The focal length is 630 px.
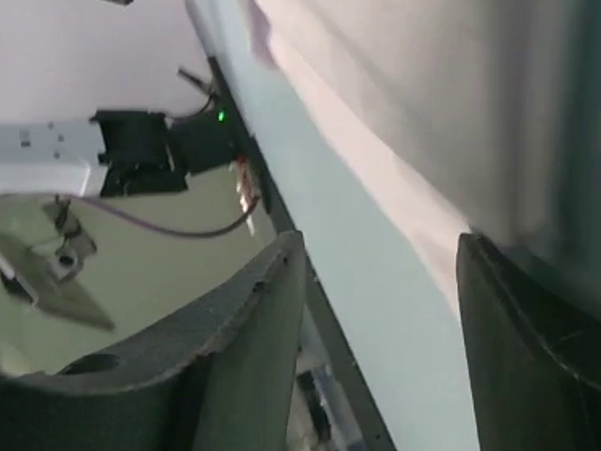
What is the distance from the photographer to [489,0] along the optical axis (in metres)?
0.10

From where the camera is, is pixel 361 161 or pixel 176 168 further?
pixel 176 168

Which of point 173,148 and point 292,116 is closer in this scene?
point 292,116

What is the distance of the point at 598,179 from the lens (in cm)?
8.9

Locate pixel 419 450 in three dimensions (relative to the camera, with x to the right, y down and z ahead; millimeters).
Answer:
(66, 123, 351)

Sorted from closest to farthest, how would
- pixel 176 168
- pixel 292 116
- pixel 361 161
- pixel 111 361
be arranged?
1. pixel 111 361
2. pixel 361 161
3. pixel 292 116
4. pixel 176 168

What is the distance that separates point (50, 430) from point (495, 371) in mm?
74

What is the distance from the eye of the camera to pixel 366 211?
0.27m

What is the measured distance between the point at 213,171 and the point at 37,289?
53.2cm

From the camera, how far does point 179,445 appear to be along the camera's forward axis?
0.217ft

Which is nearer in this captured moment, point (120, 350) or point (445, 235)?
point (120, 350)

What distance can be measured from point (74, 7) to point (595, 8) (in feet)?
2.94

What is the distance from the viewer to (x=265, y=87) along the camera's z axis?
41.6cm

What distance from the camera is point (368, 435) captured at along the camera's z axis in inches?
21.75

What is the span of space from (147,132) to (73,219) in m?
0.58

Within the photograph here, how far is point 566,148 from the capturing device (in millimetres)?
94

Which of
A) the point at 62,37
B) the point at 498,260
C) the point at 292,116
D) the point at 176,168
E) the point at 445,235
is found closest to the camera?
the point at 498,260

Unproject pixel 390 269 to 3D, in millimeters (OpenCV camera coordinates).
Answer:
(38, 18, 264)

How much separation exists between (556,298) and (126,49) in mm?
927

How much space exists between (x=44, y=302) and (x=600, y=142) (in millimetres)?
1078

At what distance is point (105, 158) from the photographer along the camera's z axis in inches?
24.35

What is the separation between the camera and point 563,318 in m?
0.09

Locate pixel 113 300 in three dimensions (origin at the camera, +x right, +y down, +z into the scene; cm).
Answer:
(-38.2, 15.2, 138.7)
